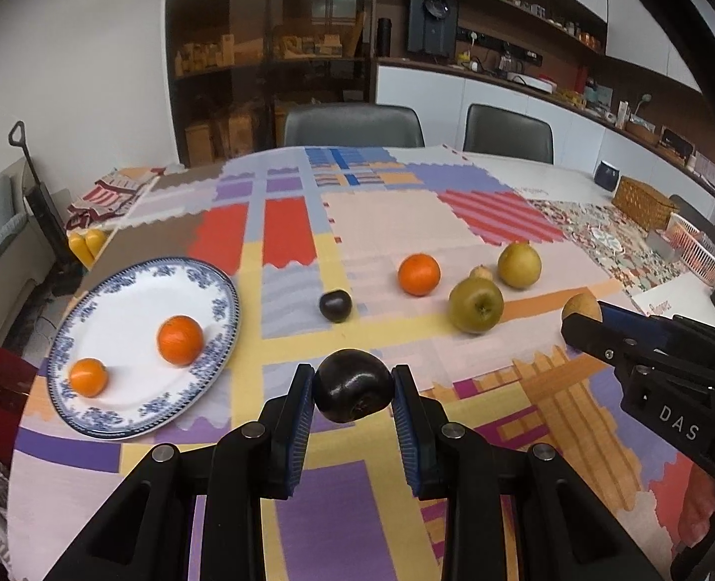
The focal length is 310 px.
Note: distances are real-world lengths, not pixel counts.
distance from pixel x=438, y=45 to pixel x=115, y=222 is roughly sixty-seven inches
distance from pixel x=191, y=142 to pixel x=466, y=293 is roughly fifty-three inches
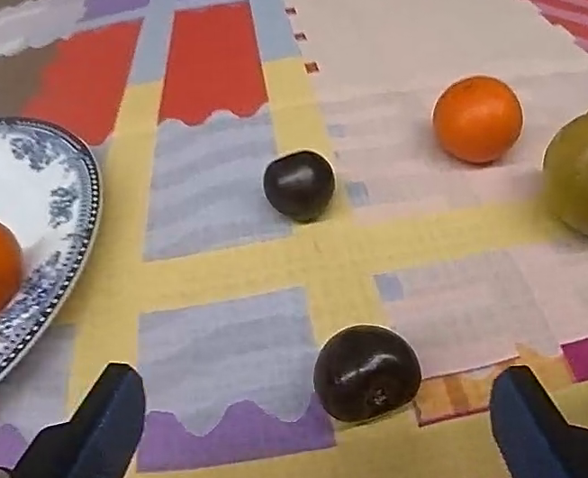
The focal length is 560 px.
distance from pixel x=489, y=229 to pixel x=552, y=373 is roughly three inches
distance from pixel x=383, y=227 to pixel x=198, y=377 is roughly four inches
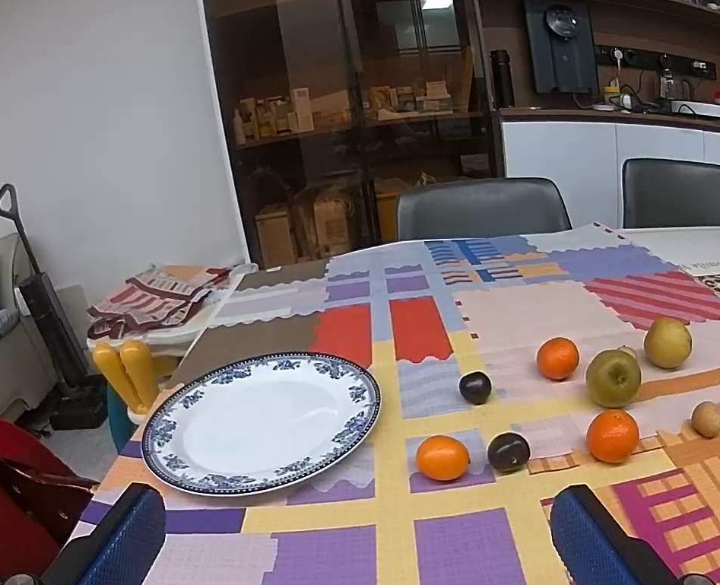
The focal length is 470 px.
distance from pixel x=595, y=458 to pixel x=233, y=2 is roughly sixty-two inches
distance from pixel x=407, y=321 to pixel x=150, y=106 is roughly sixty-three inches
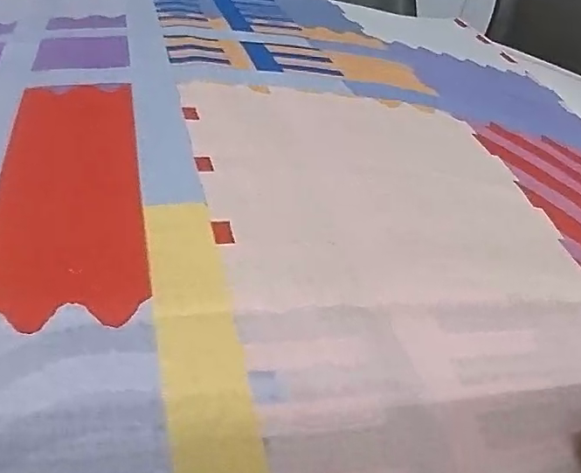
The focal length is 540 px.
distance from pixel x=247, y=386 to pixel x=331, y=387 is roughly one inch
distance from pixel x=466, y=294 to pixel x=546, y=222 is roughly four inches
